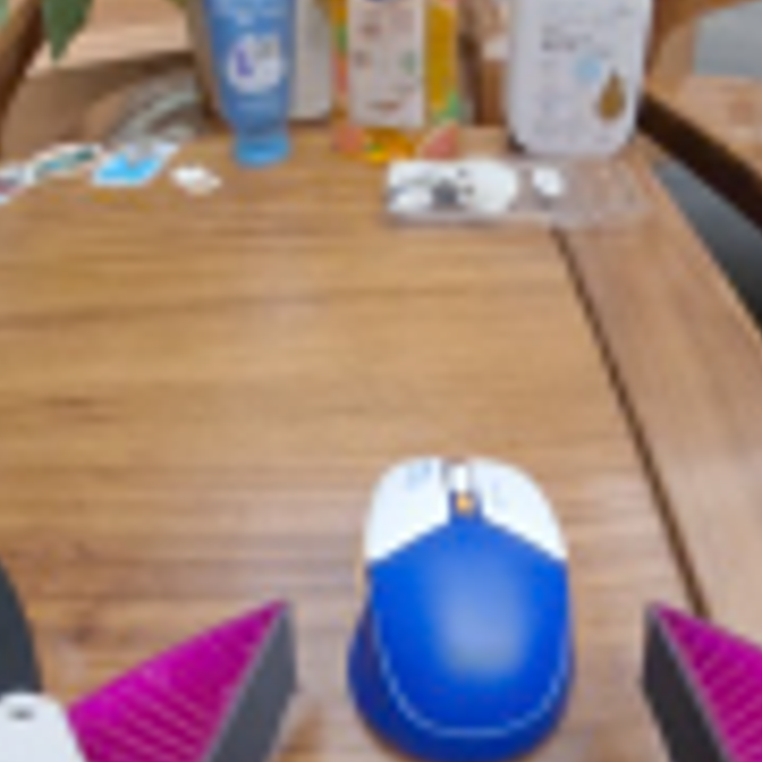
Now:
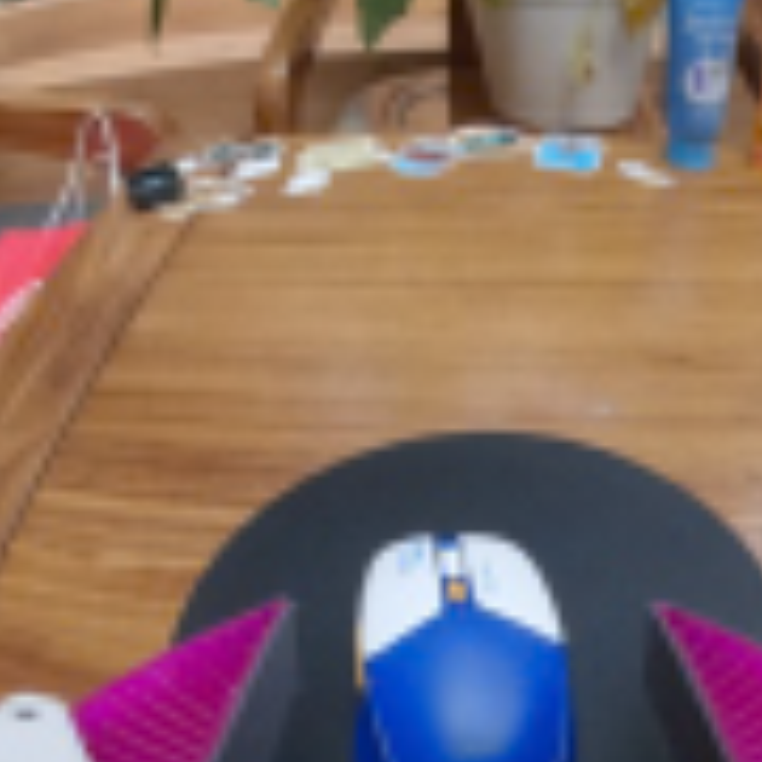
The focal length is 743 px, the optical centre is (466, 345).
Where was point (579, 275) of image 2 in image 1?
[47, 308]
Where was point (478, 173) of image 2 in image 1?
[40, 198]
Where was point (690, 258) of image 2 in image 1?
[175, 276]
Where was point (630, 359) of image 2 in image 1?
[35, 407]
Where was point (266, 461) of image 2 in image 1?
out of view
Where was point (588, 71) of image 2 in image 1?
hidden
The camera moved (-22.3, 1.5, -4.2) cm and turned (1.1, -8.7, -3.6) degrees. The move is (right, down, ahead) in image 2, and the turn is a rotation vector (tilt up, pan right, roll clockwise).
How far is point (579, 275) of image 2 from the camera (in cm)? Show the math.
Same point in image 1: (47, 308)
Lens distortion: too large to triangulate
Depth ≈ 40.8 cm
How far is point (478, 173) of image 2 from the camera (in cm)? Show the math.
Same point in image 1: (40, 198)
Lens distortion: too large to triangulate
Depth ≈ 50.9 cm
